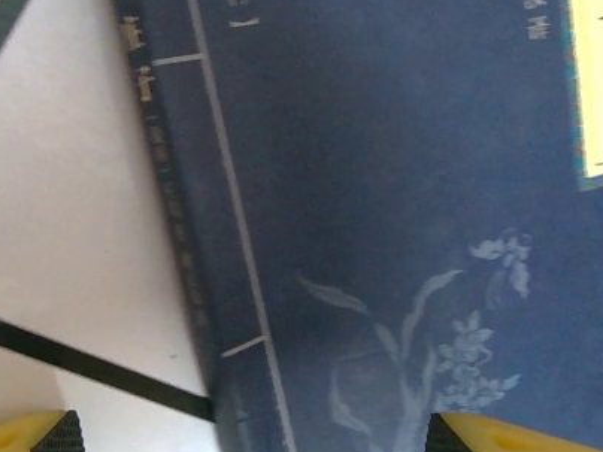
Query: In this image, which is closer: the book at x=414, y=161 or pixel x=487, y=424? Answer in a sentence.
Result: Looking at the book at x=414, y=161 and pixel x=487, y=424, the camera sits closer to pixel x=487, y=424.
Query: Could you estimate how far pixel x=82, y=145 is from the camera? Answer in a sentence.
Result: The distance from the camera to pixel x=82, y=145 is 9.4 cm.
Query: how far apart the book at x=414, y=161 and pixel x=487, y=424
Answer in a sentence.
Result: The straight-line distance between the book at x=414, y=161 and pixel x=487, y=424 is 4.8 cm.
Query: Compared with pixel x=318, y=428, is pixel x=29, y=442 farther from the camera? (yes/no)
Result: No
